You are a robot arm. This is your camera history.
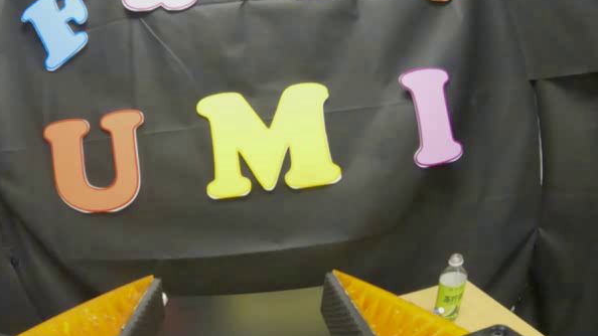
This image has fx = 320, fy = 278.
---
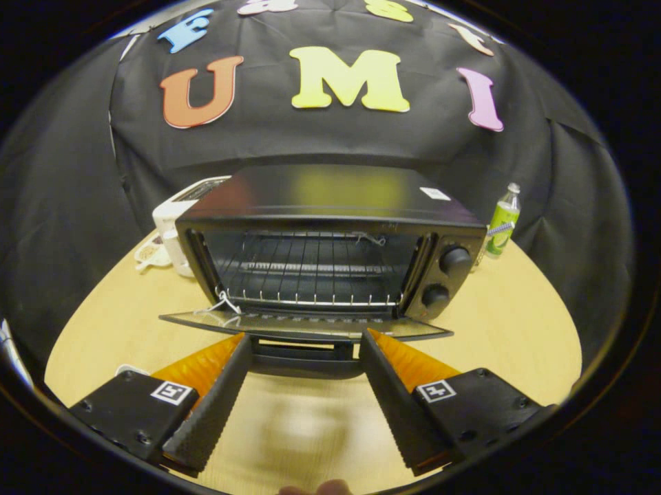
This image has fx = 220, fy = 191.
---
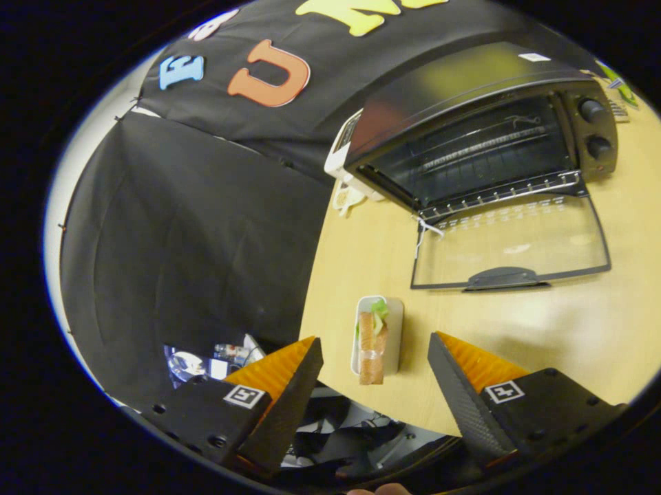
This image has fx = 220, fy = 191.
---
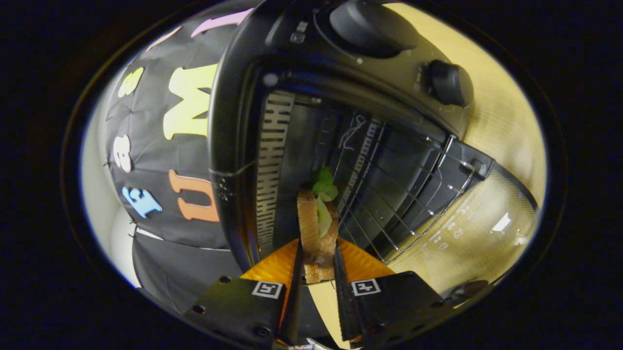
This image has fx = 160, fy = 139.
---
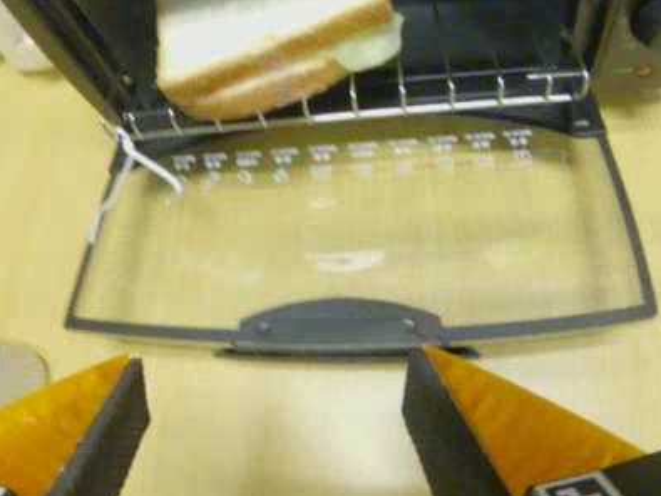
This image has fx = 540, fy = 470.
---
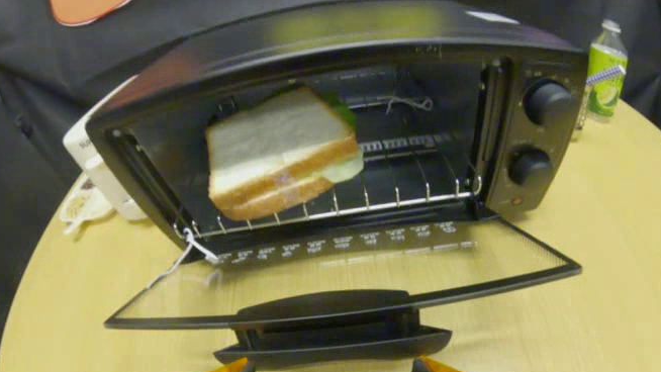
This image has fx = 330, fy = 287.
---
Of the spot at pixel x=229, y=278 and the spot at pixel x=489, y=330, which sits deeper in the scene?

Looks like the spot at pixel x=229, y=278.

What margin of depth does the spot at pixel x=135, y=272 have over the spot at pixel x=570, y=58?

The gap is 5.9 inches.

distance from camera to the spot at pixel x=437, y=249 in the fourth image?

I'd estimate 4.7 inches.

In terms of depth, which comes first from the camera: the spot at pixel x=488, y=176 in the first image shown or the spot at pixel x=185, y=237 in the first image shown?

The spot at pixel x=185, y=237 in the first image shown is the nearer one.

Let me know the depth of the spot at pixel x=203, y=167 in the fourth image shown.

Maybe 19.9 inches.

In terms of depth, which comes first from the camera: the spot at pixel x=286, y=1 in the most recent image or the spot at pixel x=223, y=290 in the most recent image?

The spot at pixel x=223, y=290 in the most recent image is closer to the camera.

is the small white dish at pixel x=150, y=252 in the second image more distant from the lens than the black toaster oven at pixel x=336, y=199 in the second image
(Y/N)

Y

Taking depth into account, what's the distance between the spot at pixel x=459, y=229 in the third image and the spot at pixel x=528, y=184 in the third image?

About 5.7 inches apart.

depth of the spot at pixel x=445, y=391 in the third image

3.2 inches from the camera.

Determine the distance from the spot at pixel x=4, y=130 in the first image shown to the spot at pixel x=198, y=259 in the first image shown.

Close to 29.1 inches.

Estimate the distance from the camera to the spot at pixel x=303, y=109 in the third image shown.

Roughly 24.2 inches.

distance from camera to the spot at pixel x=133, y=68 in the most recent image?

22.4 inches or so.

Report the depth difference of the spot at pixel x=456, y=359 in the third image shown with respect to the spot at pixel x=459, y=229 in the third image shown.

Around -8.8 inches, I think.

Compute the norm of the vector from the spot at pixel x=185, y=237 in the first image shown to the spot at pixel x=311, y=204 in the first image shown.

13.6 inches

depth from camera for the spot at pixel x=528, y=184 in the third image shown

That's 7.7 inches.

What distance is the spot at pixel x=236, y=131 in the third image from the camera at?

Estimated at 28.7 inches.

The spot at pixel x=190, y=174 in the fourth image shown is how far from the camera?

Maybe 19.7 inches.

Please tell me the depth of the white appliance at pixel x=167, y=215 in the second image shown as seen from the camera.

Its depth is about 11.2 inches.

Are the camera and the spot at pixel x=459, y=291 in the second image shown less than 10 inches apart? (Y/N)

N

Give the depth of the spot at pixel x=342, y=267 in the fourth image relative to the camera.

That's 3.3 inches.

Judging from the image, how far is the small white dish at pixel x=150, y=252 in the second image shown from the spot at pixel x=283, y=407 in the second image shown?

Roughly 19.9 inches.

